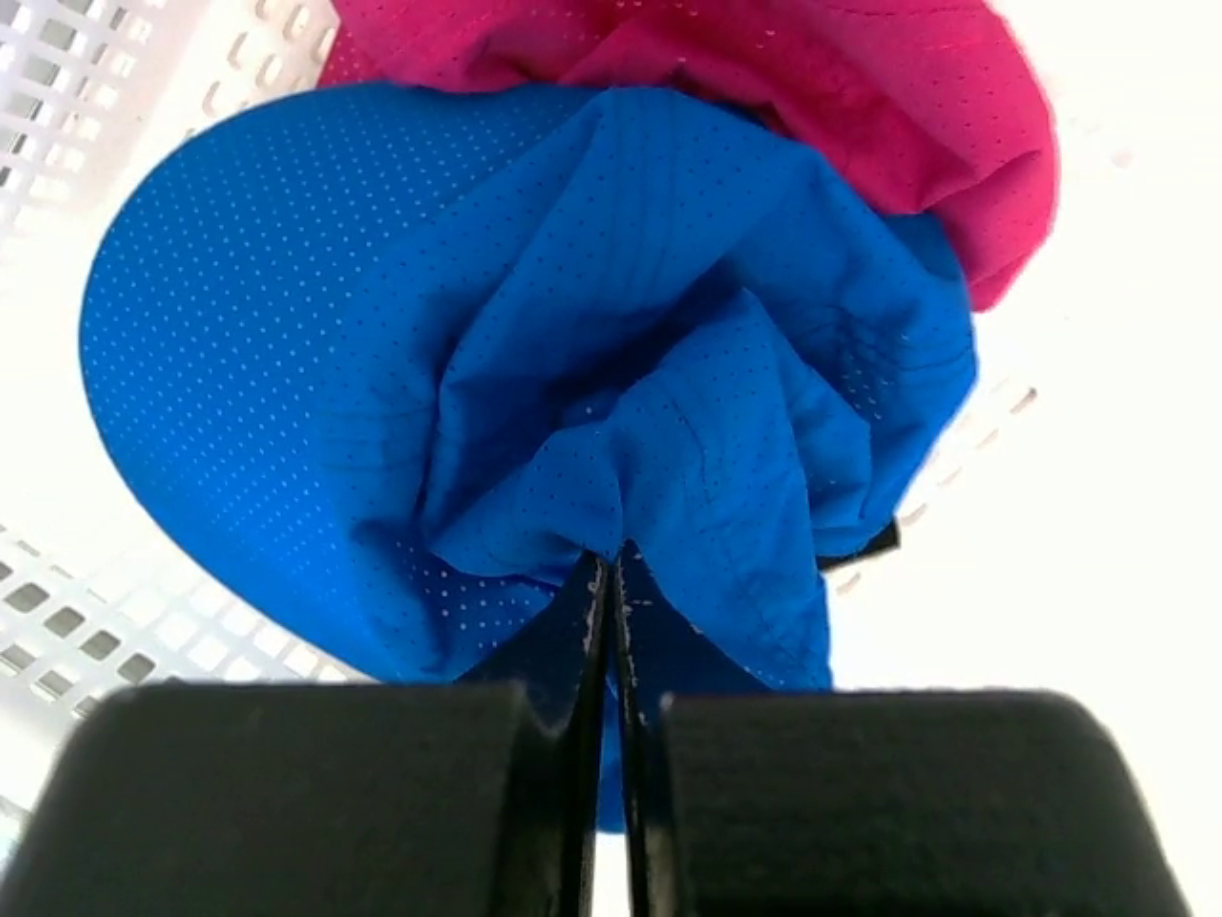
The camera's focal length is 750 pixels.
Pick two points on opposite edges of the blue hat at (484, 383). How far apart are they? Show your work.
Physical size ≈ 20.4 cm
Edge pixels: (85, 374), (965, 394)
Size in the image = √((965 - 85)² + (394 - 374)²) = 880 px
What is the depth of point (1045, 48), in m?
0.209
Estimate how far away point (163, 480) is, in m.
0.173
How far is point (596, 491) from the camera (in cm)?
13.6
